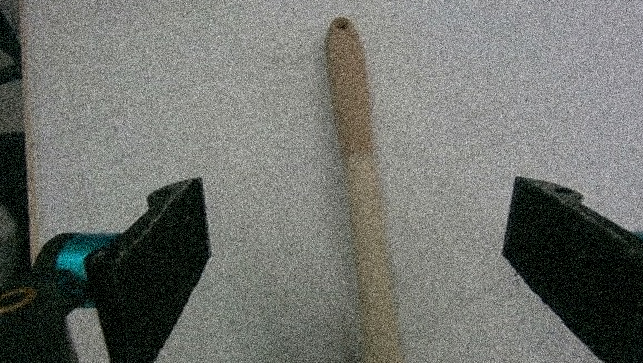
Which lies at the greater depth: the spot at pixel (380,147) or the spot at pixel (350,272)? the spot at pixel (380,147)
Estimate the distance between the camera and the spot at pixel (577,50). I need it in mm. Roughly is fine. about 223 mm
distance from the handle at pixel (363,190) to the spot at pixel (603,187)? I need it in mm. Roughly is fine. about 115 mm
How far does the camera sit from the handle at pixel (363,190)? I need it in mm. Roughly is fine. about 179 mm
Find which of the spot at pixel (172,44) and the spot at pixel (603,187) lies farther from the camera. the spot at pixel (172,44)
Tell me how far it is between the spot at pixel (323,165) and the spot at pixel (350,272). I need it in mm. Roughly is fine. about 60 mm
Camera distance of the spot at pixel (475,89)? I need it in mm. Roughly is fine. about 214 mm
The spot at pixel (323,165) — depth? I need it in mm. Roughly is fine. about 194 mm
